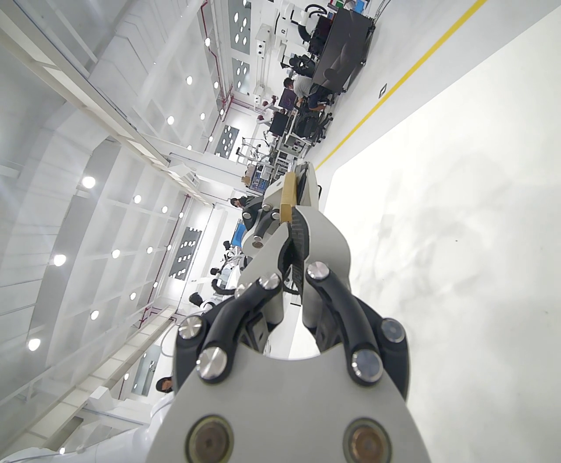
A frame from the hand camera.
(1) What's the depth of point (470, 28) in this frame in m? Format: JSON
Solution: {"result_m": 1.2}
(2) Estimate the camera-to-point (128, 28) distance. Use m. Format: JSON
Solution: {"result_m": 3.5}
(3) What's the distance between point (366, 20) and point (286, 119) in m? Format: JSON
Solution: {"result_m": 2.5}
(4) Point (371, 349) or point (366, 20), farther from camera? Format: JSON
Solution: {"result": "point (366, 20)"}
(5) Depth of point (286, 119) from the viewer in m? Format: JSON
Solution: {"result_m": 5.1}
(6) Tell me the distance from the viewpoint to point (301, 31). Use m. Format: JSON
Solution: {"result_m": 3.1}
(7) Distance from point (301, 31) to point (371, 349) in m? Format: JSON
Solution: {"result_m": 4.3}
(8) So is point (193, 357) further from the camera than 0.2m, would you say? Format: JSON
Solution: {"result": false}
